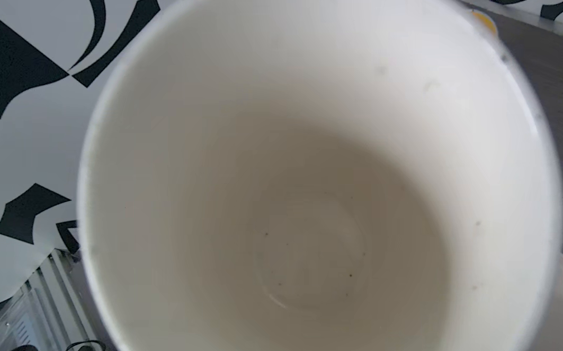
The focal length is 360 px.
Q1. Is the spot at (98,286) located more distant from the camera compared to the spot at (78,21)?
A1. no

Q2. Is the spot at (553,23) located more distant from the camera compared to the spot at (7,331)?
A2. no

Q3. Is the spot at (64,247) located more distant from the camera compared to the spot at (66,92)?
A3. yes

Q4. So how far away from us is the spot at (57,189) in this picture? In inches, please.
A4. 26.3 inches

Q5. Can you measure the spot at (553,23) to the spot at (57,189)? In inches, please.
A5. 31.2 inches

